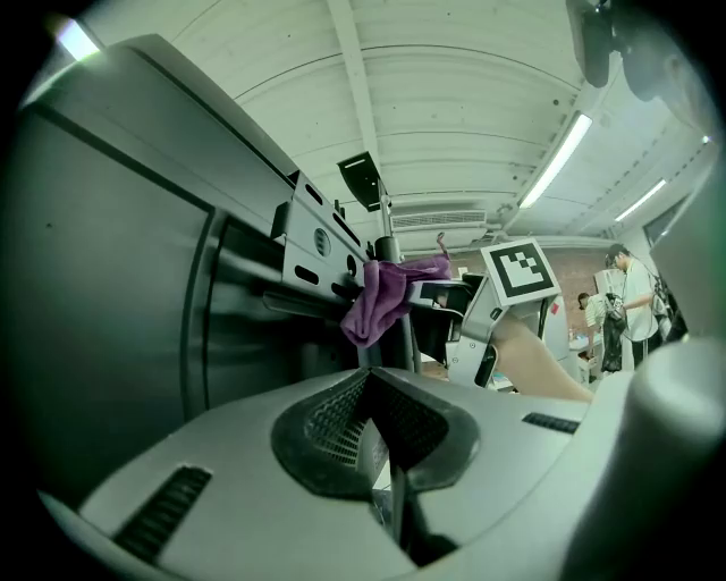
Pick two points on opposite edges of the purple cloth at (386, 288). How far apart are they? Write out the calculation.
Real size ≈ 13.1 cm
Edges: (341, 327), (422, 258)
Size in the image = √((422 - 341)² + (327 - 258)²) = 106 px
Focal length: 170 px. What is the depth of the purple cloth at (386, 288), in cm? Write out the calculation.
Distance from the camera = focal length · real size / size in the image = 170 · 13.1 / 106 = 21.0 cm
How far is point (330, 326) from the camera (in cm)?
27.3
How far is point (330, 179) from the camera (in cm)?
167.7
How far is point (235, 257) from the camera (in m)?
0.154
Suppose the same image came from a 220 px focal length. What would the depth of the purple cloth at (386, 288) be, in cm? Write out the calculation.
Distance from the camera = focal length · real size / size in the image = 220 · 13.1 / 106 = 27.2 cm
